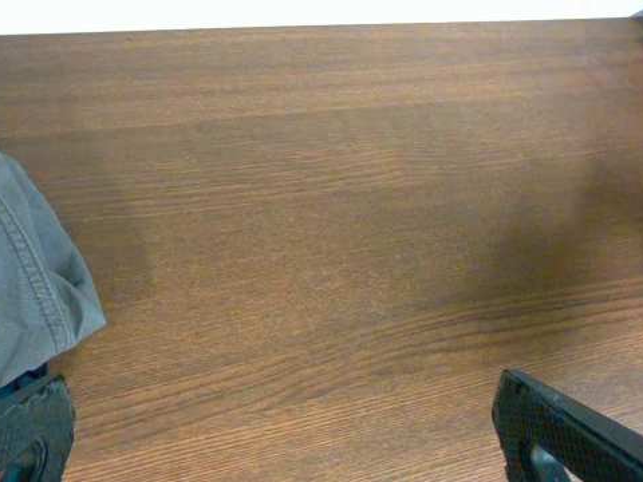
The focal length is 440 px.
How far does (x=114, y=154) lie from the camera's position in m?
0.377

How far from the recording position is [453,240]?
403 mm

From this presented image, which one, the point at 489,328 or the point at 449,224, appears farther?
the point at 449,224

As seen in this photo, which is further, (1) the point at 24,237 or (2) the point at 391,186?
(2) the point at 391,186

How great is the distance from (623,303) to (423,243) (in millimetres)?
185

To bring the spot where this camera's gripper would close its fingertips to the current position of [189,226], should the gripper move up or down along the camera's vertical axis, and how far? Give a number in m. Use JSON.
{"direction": "up", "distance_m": 0.046}

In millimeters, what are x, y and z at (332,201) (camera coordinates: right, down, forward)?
(10, -36, 399)

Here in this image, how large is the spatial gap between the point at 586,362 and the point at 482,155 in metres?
0.218

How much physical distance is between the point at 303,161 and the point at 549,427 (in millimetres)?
359

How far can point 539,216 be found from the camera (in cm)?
44.0

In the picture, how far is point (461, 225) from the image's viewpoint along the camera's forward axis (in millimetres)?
414

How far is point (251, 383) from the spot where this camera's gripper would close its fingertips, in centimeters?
22.0

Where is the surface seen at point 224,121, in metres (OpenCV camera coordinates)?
(-0.096, -0.118, 0.424)

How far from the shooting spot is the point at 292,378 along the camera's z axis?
0.309m

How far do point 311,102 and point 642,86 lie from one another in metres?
0.456

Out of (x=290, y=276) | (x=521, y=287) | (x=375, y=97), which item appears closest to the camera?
(x=290, y=276)

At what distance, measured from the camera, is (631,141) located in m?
0.533

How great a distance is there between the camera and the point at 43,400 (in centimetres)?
8.0

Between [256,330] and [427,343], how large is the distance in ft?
0.438

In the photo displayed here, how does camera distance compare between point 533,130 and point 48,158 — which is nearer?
point 48,158

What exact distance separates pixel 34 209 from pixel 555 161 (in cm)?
49.7

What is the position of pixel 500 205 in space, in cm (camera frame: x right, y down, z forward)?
(17.3, -3.5, 43.7)

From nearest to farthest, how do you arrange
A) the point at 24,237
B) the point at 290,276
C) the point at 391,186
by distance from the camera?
the point at 24,237 → the point at 290,276 → the point at 391,186

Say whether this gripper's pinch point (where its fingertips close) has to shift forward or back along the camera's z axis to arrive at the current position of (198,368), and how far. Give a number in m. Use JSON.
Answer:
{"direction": "forward", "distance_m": 0.203}

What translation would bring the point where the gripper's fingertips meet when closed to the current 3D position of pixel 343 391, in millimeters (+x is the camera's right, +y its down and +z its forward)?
(24, 73, 217)

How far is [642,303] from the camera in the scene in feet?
1.342

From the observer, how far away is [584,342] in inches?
14.78
